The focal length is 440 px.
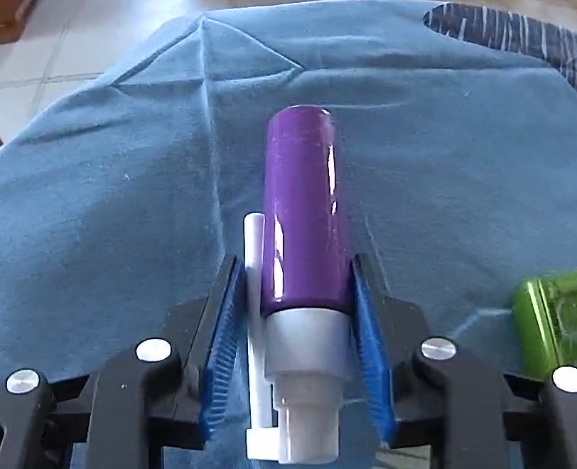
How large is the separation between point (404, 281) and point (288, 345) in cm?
5.4

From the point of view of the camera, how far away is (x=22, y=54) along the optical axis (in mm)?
1205

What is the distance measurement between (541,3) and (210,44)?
7.686 feet

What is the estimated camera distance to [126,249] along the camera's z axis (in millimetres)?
134

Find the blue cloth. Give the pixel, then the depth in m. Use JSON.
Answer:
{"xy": [79, 242], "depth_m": 0.133}

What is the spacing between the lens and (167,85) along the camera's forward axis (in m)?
0.17

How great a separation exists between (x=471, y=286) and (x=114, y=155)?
13.4cm

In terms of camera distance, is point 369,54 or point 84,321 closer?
point 84,321

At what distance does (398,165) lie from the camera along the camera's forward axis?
6.34 inches

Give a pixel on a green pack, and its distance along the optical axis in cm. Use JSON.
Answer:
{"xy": [563, 323], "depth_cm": 11.6}

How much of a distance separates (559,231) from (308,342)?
11.7 centimetres

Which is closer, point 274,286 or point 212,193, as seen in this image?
point 274,286

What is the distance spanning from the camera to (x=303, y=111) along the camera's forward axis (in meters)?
0.14

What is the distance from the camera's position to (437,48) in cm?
19.8

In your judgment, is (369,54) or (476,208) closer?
(476,208)

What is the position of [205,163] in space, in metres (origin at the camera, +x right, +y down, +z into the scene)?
(-0.030, -0.025, 0.153)

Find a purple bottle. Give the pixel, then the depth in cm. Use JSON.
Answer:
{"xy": [303, 209], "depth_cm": 12.4}

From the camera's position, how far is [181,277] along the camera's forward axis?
0.13m

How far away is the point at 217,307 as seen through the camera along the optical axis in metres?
0.09

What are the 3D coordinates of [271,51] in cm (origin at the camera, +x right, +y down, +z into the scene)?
(-0.8, -8.2, 18.7)
